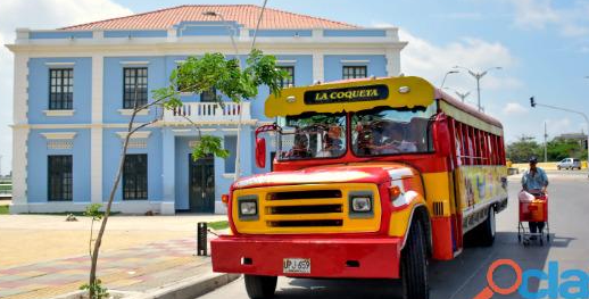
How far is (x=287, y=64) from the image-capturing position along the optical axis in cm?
2830

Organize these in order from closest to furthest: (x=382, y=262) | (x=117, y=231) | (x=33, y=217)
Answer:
(x=382, y=262), (x=117, y=231), (x=33, y=217)

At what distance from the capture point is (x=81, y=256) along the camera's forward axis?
452 inches

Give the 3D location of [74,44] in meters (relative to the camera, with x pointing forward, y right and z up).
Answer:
(28.25, -10.92, 5.20)

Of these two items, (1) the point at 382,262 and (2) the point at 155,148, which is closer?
(1) the point at 382,262

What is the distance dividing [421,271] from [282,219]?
1.66m

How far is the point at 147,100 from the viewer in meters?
28.2

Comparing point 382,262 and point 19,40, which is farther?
point 19,40

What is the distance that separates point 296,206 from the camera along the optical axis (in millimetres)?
6384

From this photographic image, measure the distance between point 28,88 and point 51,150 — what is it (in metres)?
3.33

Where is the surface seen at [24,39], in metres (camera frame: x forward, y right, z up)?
(28.40, -13.46, 5.50)

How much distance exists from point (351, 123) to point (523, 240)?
6819 millimetres

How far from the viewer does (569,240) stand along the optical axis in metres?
12.5

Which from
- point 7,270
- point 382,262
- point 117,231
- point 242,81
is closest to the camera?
point 382,262

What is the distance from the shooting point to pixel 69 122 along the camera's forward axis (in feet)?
93.0

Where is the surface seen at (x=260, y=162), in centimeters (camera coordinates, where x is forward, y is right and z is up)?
(838, -50, -19)

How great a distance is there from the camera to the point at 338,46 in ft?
92.9

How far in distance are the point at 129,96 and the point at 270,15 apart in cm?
1000

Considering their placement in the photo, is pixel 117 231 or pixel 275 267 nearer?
pixel 275 267

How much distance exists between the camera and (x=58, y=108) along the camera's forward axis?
93.7 ft

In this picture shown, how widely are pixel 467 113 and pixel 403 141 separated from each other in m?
2.82

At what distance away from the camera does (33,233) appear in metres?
17.6

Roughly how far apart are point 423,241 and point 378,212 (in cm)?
96
